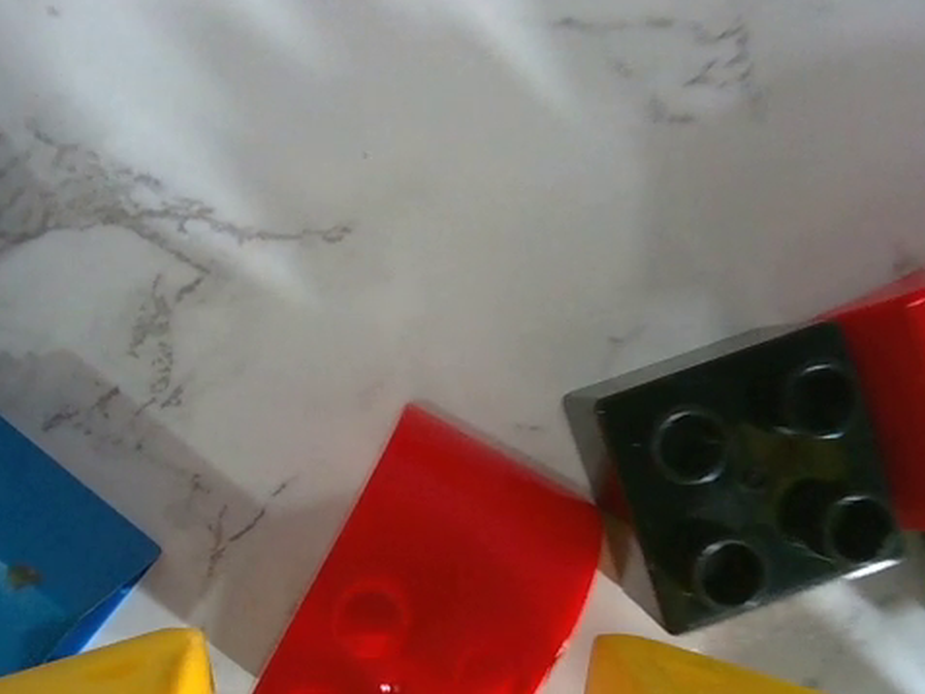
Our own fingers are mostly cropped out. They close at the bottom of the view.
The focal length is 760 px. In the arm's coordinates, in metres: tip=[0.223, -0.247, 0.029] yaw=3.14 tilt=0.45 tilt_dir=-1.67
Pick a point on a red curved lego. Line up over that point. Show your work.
Red curved lego: at (414, 623)
Going straight down, the gripper lands at: (400, 671)
Gap right in the image ≈ 0.001 m
Gap up in the image ≈ 0.008 m
Image right, in the arm's axes = (cos(yaw), sin(yaw)) = (cos(3.14), sin(3.14)) = (-1.000, 0.002)
Image up, in the arm's axes = (-sin(yaw), cos(yaw)) = (-0.002, -1.000)
Move = gap right × image right + gap up × image up = 0.001 × (-1.000, 0.002) + 0.008 × (-0.002, -1.000) = (-0.001, -0.008) m
New position = tip + move = (0.223, -0.247) + (-0.001, -0.008) = (0.222, -0.255) m
Distance to move = √((-0.001)² + (-0.008)²) = 0.008 m
Lined up before the move (within 0.02 m)? 0.008 < 0.02, so yes
